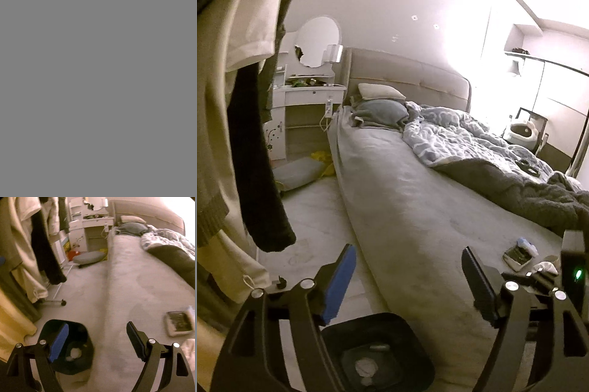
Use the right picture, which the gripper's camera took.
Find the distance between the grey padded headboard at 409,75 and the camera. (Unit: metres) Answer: around 1.540m
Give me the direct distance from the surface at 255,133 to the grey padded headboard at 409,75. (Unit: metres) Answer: around 1.685m
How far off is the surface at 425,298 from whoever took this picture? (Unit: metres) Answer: around 0.351m
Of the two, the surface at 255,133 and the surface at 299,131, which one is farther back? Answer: the surface at 299,131
